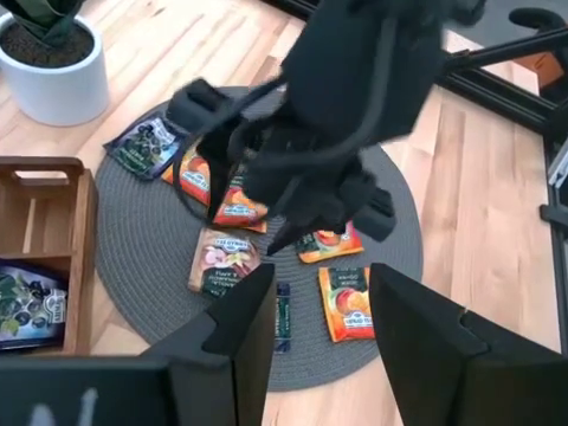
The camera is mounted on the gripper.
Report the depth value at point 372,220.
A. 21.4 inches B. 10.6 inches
B
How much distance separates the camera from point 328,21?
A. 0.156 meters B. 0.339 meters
A
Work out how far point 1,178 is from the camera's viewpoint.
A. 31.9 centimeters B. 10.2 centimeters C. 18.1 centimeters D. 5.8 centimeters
A
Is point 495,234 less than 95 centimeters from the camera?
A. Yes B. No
A
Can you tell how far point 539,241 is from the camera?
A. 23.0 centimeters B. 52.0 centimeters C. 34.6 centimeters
B
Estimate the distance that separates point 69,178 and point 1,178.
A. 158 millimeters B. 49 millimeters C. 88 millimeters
B
